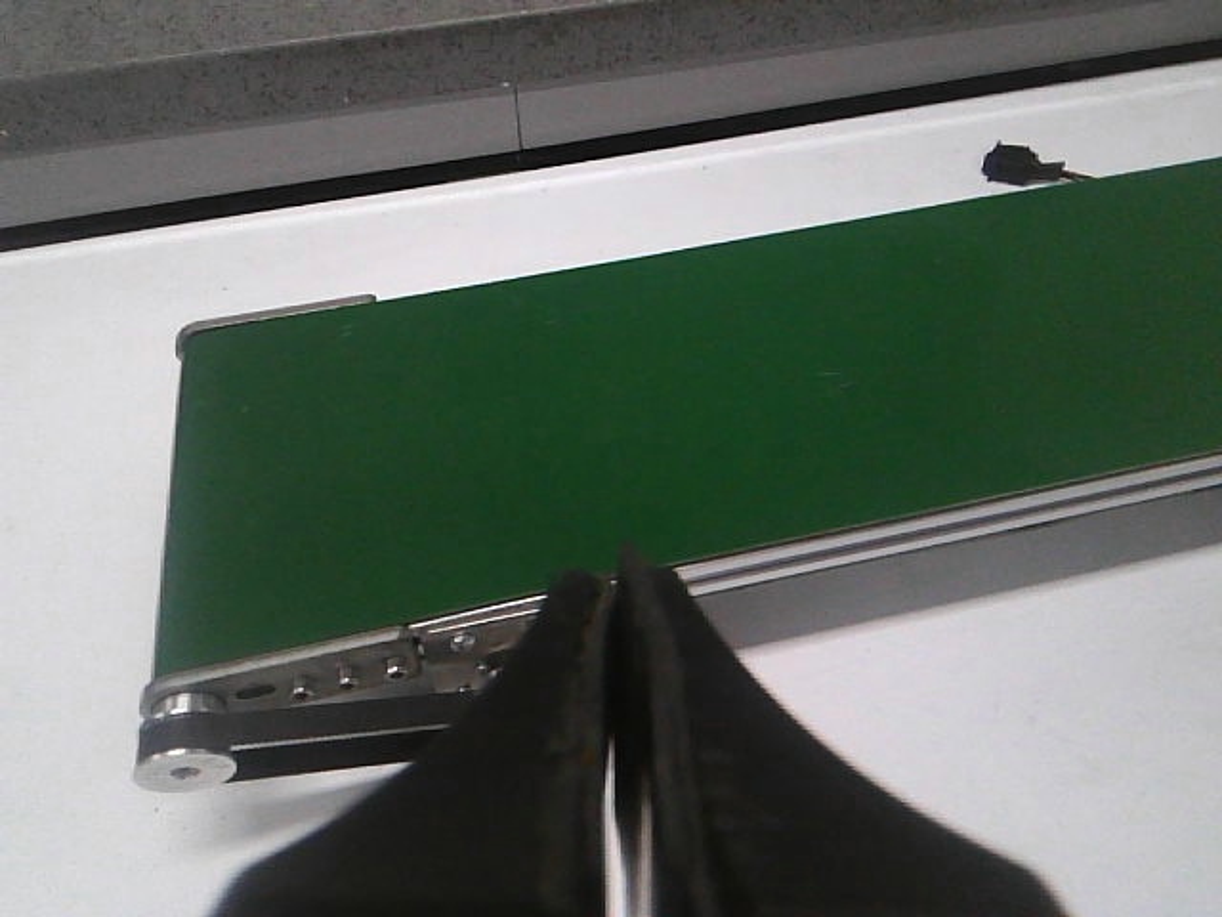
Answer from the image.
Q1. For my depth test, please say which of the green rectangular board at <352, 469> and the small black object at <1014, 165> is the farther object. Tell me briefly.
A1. The small black object, I'd say.

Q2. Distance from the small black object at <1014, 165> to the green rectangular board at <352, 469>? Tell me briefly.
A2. 16.1 inches or so.

